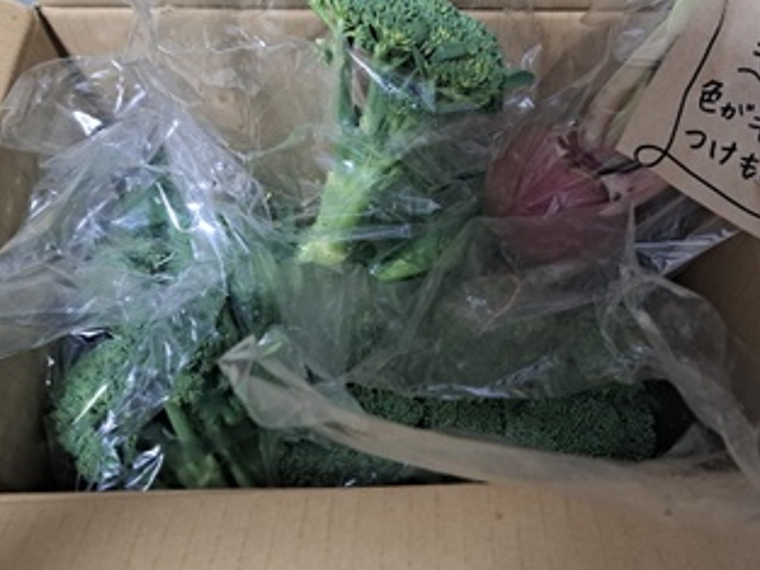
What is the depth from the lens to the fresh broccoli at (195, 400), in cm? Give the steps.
Opposite edges: (50, 432), (260, 432)
Actual size across the view ≈ 10.4 cm
Size in pixels = 260 − 50 = 210 px
Focal length ≈ 810 px
Depth = focal length × actual size / size in pixels = 810 × 10.4 / 210 = 40.1 cm
